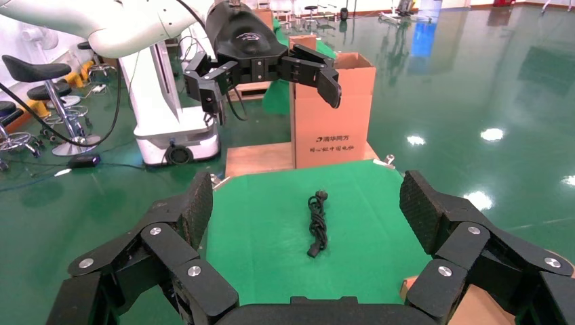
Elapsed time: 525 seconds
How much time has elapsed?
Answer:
525 seconds have elapsed.
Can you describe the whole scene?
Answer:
A black gripper's open jaws frame a green work surface with a bundled black cable lying on it. Behind it are a cardboard box and a white robot with another black gripper on its arm. The room has a shiny green floor, with black-seated stools off to the left.
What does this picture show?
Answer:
It shows a robot gripper's view of a coiled black cable on a green surface, with a cardboard box and a white robot behind it.
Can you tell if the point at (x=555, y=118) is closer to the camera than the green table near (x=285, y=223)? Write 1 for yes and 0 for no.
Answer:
0
